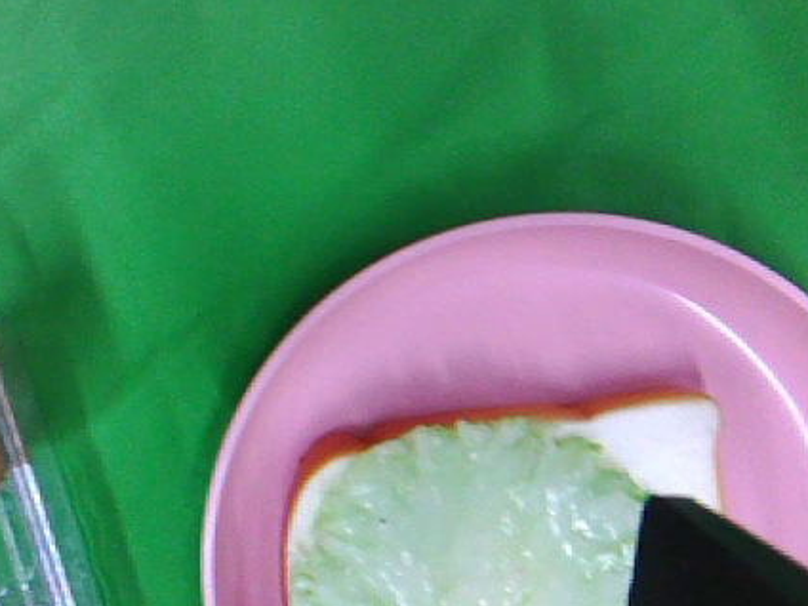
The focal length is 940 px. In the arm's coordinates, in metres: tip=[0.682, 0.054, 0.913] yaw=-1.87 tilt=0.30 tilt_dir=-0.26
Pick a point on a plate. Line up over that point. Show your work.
Plate: pixel (545, 305)
Spot straight below the gripper: (285, 393)
Error right in the image ≈ 0.079 m
Error up in the image ≈ 0.026 m
Image right, in the arm's axes = (cos(yaw), sin(yaw)) = (cos(-1.87), sin(-1.87)) = (-0.295, -0.956)
Image up, in the arm's axes = (-sin(yaw), cos(yaw)) = (0.956, -0.295)
Move = error right × image right + error up × image up = 0.079 × (-0.295, -0.956) + 0.026 × (0.956, -0.295) = (0.002, -0.083) m
Goal = tip + move = (0.682, 0.054) + (0.002, -0.083) = (0.684, -0.029) m
Length of the move = √(0.002² + (-0.083)²) = 0.083 m
Lined up to begin with (within 0.02 m)? 0.083 ≥ 0.02, so no
